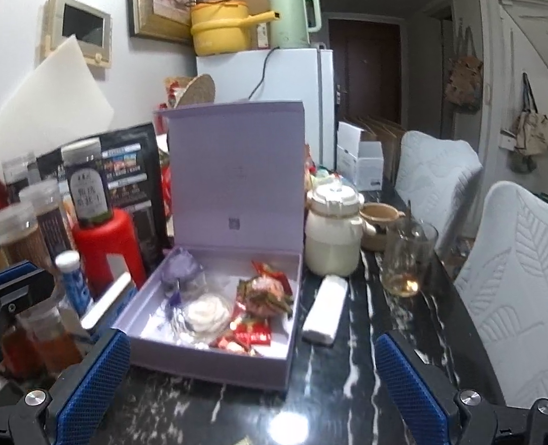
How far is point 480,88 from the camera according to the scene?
1574mm

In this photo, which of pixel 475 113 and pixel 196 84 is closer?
pixel 196 84

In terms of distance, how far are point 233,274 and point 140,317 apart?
0.583 feet

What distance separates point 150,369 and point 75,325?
0.11m

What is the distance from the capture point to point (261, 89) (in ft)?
3.45

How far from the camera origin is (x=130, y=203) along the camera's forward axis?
0.48m

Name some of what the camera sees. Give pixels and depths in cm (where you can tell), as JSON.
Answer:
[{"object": "glass cup", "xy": [408, 263]}, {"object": "purple fabric flower", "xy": [182, 264], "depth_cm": 46.2}, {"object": "lilac cardboard gift box", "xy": [209, 354], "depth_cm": 30.8}, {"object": "white fabric rosette", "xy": [204, 312], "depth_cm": 40.5}, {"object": "white folded cloth roll", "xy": [325, 309], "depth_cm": 41.7}]

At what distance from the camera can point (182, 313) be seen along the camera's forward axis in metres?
0.41

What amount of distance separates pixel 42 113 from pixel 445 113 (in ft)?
10.38

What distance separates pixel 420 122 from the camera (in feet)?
10.35

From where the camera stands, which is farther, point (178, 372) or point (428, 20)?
point (428, 20)

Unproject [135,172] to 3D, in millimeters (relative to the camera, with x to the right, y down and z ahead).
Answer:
(-229, -86, 476)

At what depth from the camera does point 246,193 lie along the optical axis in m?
0.48

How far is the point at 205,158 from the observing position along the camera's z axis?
0.47m

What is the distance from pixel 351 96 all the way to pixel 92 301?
3848 mm

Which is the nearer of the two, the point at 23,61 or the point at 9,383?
the point at 9,383

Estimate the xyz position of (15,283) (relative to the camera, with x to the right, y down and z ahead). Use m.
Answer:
(-0.144, 0.032, 0.126)

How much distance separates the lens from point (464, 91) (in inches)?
68.34
